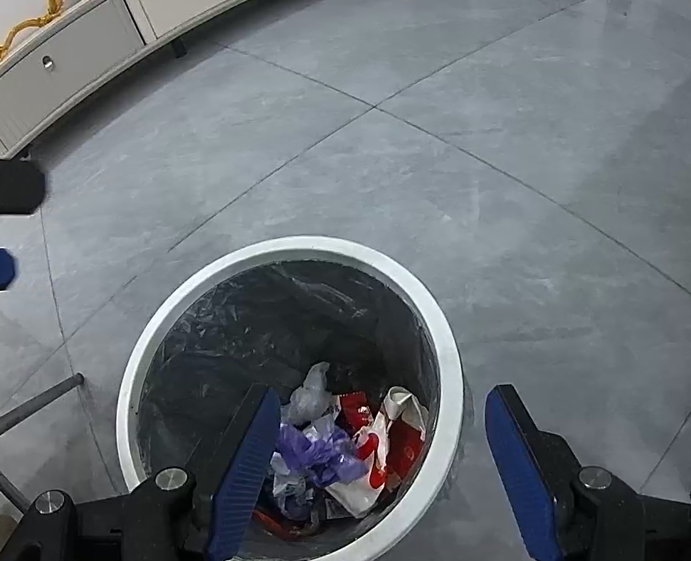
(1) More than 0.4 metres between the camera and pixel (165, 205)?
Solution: yes
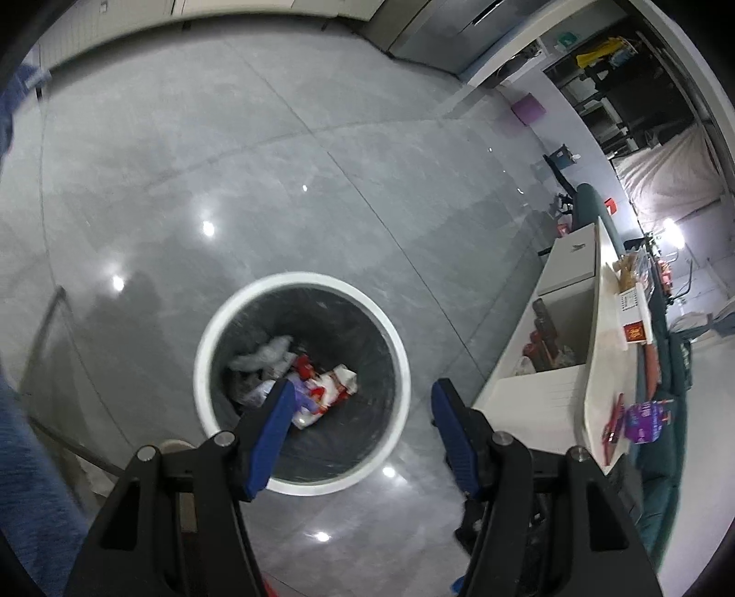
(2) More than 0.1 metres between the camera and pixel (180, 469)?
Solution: no
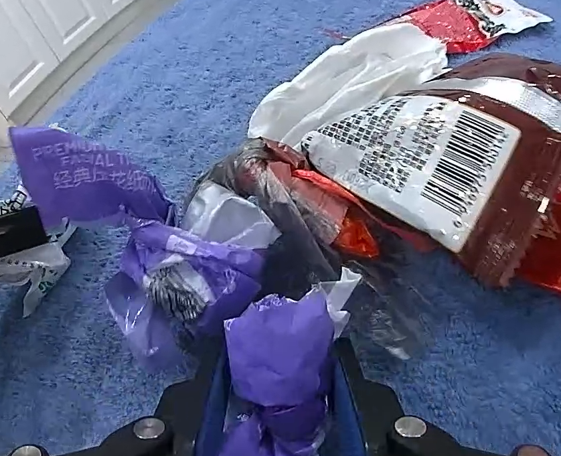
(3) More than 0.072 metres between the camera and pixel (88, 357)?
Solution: yes
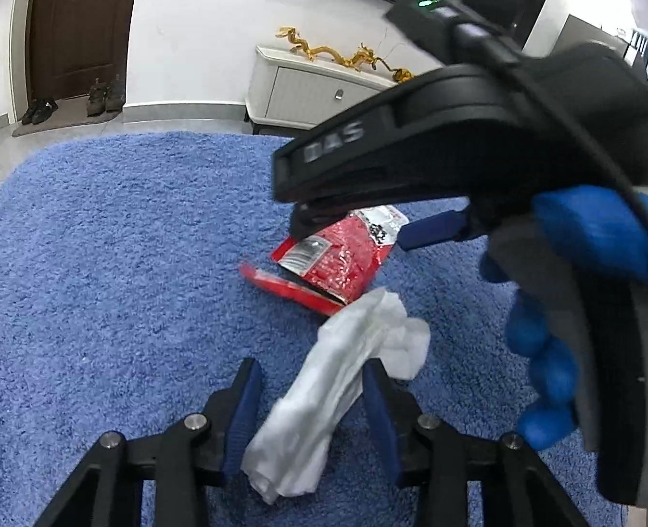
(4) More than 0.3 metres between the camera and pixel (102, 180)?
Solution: no
